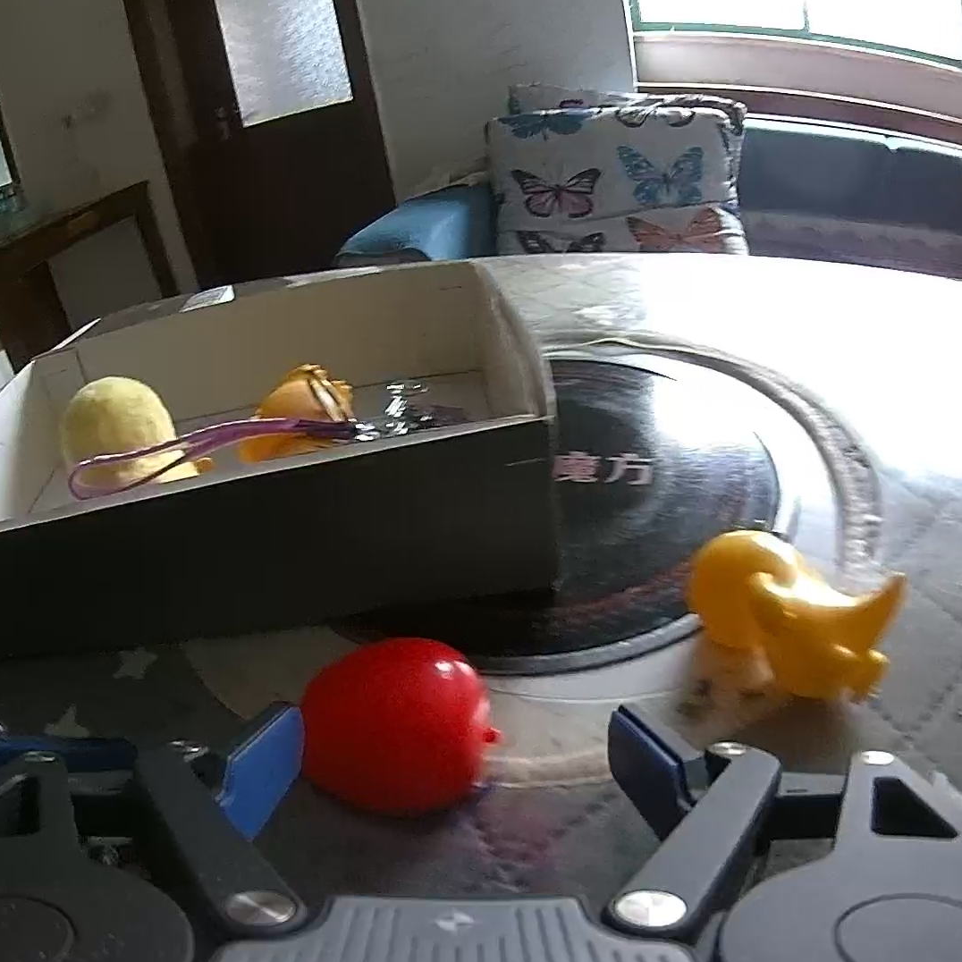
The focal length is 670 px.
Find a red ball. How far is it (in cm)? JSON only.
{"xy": [397, 727], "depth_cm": 17.1}
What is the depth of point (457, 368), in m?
0.376
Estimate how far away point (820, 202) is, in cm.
141.5
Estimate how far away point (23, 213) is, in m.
1.996
